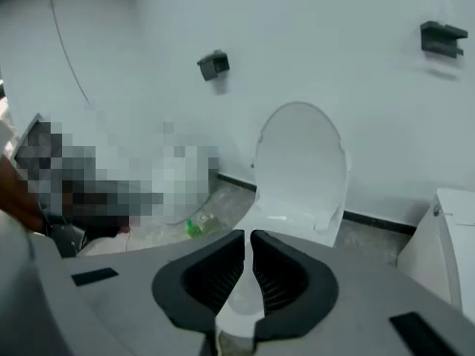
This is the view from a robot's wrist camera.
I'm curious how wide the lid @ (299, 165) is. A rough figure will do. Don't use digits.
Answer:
thirteen inches
